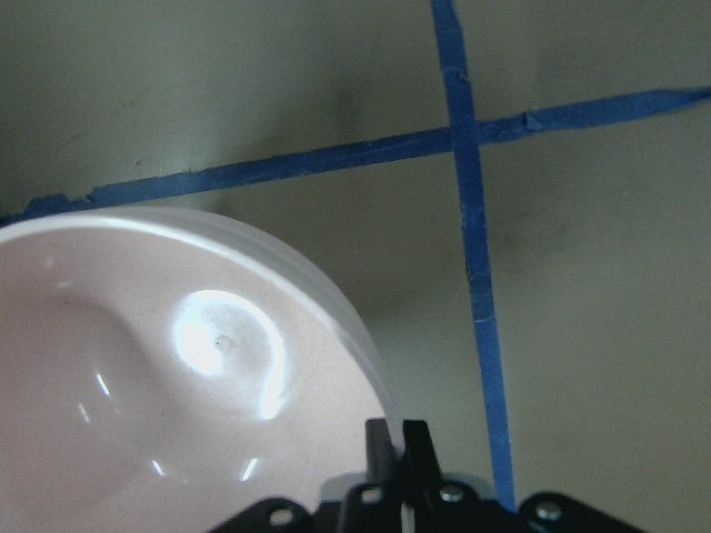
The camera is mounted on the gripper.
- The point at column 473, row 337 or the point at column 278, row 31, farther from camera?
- The point at column 473, row 337
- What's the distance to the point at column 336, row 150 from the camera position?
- 0.214 m
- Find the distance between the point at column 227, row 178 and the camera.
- 0.227 m
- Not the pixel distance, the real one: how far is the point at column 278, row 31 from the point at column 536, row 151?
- 0.111 m
